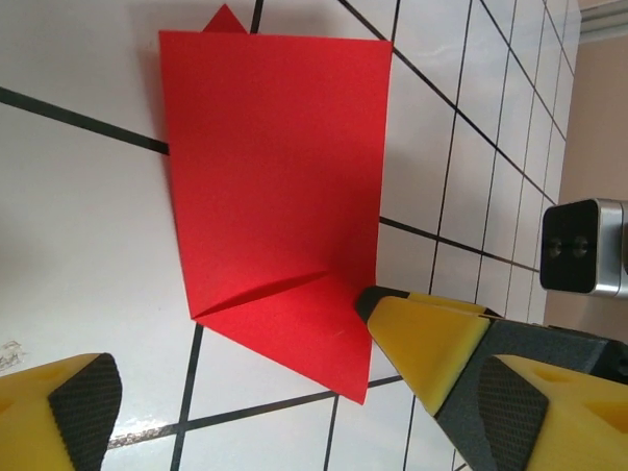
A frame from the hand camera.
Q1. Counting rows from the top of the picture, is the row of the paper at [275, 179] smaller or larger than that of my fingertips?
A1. The row number is smaller for the paper at [275, 179].

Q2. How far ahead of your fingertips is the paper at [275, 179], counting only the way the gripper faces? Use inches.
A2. Projected onto the approach axis, the distance from the fingertips to the paper at [275, 179] comes to 3.4 inches.

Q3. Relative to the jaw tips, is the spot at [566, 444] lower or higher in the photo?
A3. In the photo, the spot at [566, 444] appears lower than the jaw tips.

